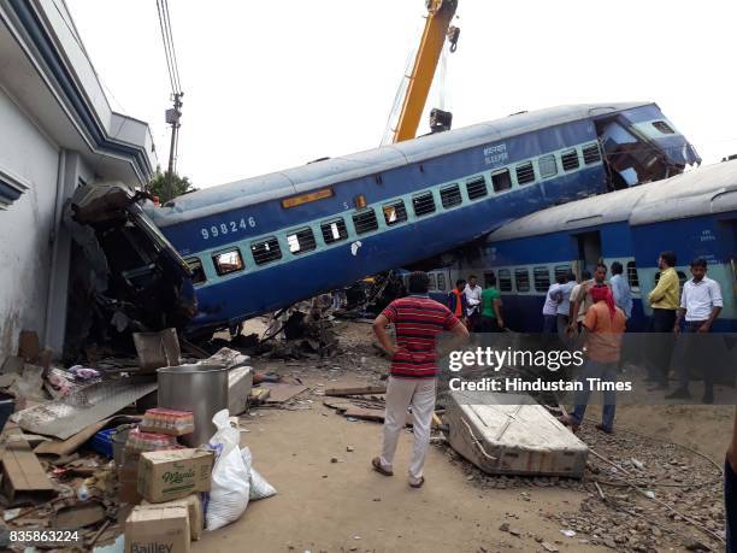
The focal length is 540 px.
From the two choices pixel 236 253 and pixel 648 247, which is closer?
pixel 648 247

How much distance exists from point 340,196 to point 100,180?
17.0 ft

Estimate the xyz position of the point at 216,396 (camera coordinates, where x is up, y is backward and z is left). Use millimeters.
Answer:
(-1024, -4586, 1295)

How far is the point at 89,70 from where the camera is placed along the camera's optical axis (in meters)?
8.32

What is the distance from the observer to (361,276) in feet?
41.0

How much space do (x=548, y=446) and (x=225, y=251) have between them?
801 cm

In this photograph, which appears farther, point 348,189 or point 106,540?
point 348,189

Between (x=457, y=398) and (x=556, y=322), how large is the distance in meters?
5.09

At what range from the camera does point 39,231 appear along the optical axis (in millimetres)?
8430

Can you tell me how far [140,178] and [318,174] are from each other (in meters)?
3.85

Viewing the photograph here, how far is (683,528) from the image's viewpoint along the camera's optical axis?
395cm

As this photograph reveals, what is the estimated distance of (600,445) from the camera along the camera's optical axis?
19.2 feet

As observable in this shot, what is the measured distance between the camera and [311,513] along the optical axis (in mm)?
3855

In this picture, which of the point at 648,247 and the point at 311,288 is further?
the point at 311,288

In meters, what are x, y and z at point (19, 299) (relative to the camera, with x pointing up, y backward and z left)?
(-0.33, -7.85, 5.07)

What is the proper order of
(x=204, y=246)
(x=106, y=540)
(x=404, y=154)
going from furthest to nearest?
(x=404, y=154) → (x=204, y=246) → (x=106, y=540)

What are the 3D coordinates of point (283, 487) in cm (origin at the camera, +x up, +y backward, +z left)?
(-168, -431, 68)

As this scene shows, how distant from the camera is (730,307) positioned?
7.02 metres

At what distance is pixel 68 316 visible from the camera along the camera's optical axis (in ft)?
32.2

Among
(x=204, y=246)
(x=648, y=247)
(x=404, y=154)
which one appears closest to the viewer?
(x=648, y=247)

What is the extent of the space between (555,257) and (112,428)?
9041mm

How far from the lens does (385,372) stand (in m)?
10.1

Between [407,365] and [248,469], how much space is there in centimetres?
145
